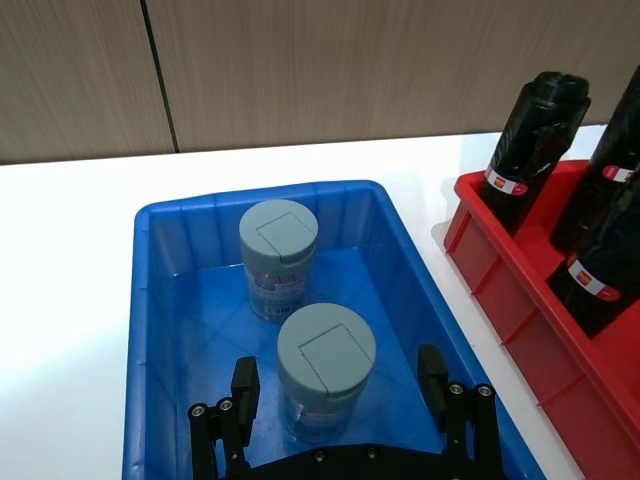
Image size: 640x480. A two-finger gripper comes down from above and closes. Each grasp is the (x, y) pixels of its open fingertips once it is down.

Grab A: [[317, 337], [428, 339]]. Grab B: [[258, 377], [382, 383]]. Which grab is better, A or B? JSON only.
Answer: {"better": "B", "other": "finger_hits_object"}

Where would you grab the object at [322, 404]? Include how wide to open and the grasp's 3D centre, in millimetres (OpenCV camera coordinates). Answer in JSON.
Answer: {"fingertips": [[257, 353], [385, 386]], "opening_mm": 71, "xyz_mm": [-1, 72, 212]}

